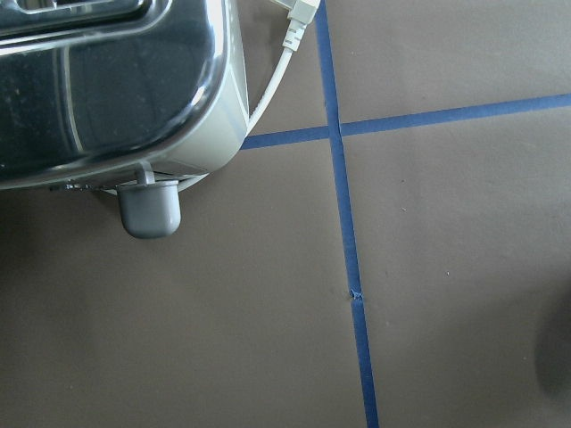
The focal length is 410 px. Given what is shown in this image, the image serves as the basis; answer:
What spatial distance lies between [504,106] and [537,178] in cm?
6.5

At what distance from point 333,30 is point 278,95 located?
66 millimetres

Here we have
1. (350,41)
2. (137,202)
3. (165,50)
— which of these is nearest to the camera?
(165,50)

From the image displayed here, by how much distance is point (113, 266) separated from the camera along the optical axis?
0.329 m

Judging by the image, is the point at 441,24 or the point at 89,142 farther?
the point at 441,24

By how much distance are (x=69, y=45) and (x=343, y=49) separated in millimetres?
232

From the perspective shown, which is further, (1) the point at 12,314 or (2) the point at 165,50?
(1) the point at 12,314

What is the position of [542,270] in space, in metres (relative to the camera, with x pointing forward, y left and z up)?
(0.343, -0.213, -0.045)

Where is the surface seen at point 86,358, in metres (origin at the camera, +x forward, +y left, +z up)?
(0.333, 0.160, -0.114)

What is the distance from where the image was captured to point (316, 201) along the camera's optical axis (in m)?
0.332

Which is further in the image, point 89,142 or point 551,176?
point 551,176

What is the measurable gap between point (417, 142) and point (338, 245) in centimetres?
10.4

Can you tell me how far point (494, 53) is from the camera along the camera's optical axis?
1.084 ft

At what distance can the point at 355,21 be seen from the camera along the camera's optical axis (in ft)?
1.065

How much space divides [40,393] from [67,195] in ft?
0.531

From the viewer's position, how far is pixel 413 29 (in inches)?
12.86

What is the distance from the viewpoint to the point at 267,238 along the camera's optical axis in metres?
0.333

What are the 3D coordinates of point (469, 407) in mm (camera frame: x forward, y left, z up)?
(348, -154, -160)

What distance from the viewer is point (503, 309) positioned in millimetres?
344

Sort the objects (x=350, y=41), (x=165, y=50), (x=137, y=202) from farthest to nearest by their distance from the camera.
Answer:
(x=350, y=41)
(x=137, y=202)
(x=165, y=50)

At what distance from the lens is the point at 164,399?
0.337 meters

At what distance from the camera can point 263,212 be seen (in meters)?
0.331

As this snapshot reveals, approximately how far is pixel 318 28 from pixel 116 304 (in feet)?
0.888
